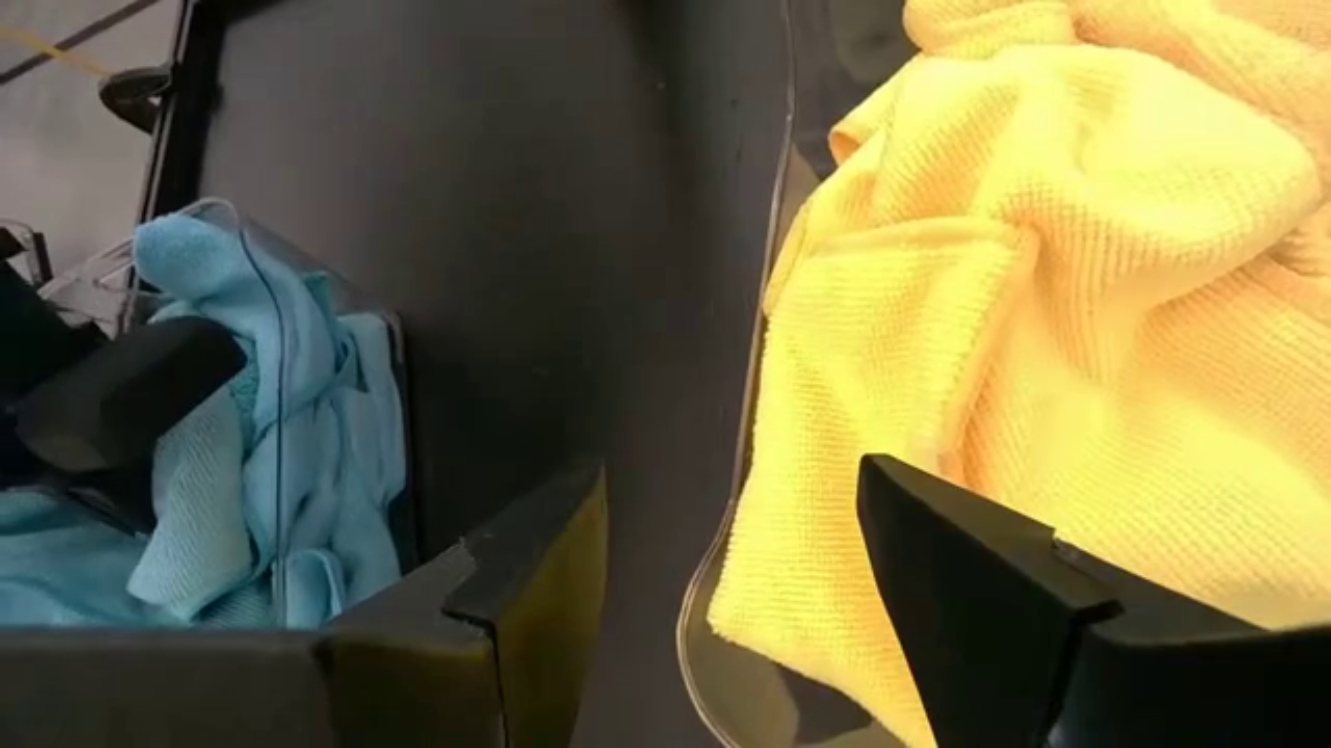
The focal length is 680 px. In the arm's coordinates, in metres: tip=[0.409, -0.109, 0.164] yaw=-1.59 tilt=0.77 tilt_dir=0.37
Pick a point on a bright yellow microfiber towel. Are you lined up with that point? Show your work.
Bright yellow microfiber towel: pixel (1047, 304)
Spot straight below the gripper: (802, 540)
Offset right in the picture ≈ 0.058 m
Offset up in the picture ≈ 0.042 m
Picture right, in the arm's axes = (cos(yaw), sin(yaw)) = (cos(-1.59), sin(-1.59)) = (-0.019, -1.000)
Picture up, in the arm's axes = (-sin(yaw), cos(yaw)) = (1.000, -0.019)
Move = offset right * picture right + offset up * picture up = 0.058 * (-0.019, -1.000) + 0.042 * (1.000, -0.019) = (0.041, -0.059) m
Goal = tip + move = (0.409, -0.109) + (0.041, -0.059) = (0.450, -0.168) m
Distance to move = sqrt(0.041^2 + (-0.059)^2) = 0.072 m
Lined up (within 0.02 m)? 0.072 >= 0.02, so no
